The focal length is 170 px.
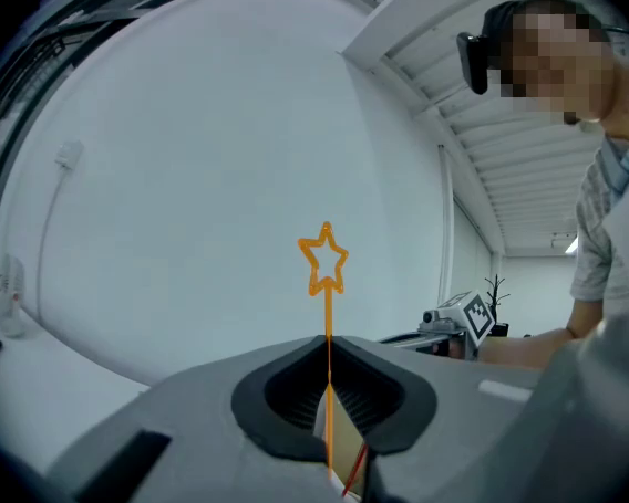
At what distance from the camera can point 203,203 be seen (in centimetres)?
41.8

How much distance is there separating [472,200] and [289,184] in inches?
95.30

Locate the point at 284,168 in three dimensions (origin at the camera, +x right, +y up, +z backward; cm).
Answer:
(-10.3, 27.3, -51.8)

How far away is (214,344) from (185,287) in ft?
0.587

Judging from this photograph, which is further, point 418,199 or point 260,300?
point 418,199

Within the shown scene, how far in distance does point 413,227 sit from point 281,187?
0.737 m

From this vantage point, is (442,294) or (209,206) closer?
(209,206)

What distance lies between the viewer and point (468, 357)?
13.7cm

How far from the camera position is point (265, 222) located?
1.609 ft

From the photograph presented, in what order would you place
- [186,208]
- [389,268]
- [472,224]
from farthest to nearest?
1. [472,224]
2. [389,268]
3. [186,208]

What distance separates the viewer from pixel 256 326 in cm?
46.5

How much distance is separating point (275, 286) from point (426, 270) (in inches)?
35.69

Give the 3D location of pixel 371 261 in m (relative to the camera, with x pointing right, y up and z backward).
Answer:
(0.238, -0.041, -0.672)

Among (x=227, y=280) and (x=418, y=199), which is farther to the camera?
(x=418, y=199)

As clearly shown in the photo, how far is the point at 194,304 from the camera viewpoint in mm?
398

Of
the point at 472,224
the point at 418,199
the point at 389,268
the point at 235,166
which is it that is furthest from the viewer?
the point at 472,224

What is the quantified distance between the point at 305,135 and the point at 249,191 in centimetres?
30.9

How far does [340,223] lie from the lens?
607 millimetres

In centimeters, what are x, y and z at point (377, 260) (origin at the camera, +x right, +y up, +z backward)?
(26.9, -3.8, -68.7)

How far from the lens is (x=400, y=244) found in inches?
30.33

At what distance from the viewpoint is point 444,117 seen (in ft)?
3.332

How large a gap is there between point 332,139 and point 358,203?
287 millimetres

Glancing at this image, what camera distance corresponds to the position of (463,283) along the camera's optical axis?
5.212 ft
